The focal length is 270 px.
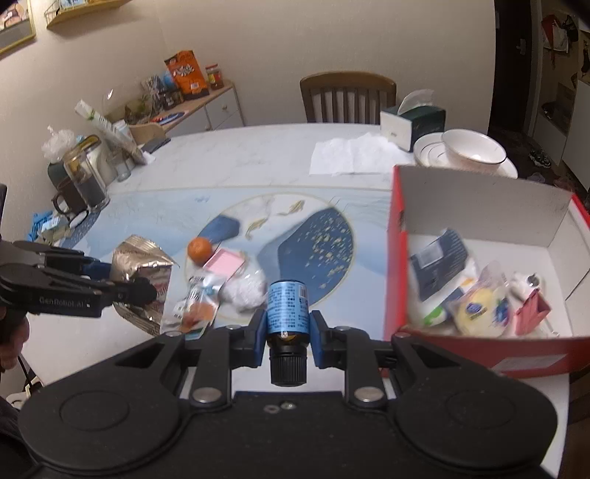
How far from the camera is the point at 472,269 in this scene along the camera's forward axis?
271mm

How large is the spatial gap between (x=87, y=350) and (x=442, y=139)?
63.8 centimetres

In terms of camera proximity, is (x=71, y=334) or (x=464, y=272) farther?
(x=71, y=334)

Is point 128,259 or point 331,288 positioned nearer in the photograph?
point 128,259

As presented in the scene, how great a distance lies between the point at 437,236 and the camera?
0.347 meters

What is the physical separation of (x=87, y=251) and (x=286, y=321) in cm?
55.8

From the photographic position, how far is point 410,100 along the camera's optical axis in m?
0.476

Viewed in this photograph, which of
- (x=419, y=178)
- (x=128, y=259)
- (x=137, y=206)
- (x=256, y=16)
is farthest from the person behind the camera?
(x=256, y=16)

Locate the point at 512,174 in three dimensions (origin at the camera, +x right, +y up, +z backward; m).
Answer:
(0.394, 0.137, -0.351)

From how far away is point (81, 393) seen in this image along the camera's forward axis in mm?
45

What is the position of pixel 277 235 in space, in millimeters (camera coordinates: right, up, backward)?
(-16, 24, -406)

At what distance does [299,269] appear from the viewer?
1.160 ft

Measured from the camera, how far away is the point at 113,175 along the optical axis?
2.280ft

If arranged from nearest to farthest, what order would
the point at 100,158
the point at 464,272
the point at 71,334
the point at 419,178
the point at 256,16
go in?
the point at 464,272
the point at 419,178
the point at 71,334
the point at 100,158
the point at 256,16

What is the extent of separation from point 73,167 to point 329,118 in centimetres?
114.9

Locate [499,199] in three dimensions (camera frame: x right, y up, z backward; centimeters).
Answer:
(27.1, 6.8, -27.3)

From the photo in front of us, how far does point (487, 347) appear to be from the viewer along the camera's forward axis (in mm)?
148

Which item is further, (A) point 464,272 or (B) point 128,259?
(A) point 464,272

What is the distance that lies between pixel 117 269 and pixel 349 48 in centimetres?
127.3

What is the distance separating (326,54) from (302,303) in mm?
1292

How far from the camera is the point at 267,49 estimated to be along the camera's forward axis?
1058 millimetres

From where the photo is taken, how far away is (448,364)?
6.8cm

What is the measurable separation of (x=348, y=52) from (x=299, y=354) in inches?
51.49
